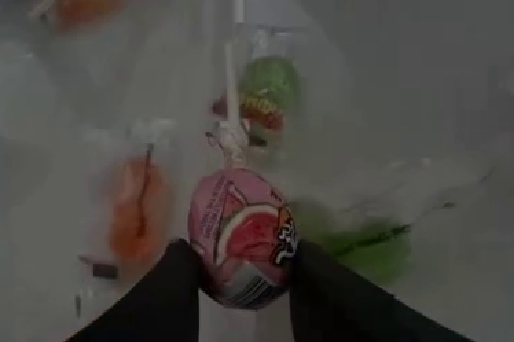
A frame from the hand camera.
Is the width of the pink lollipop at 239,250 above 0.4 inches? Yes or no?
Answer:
Yes
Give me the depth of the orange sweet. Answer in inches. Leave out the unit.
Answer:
6.4
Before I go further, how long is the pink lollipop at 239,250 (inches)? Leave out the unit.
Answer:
1.3
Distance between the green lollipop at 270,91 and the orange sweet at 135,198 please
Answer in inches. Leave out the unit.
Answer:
2.6
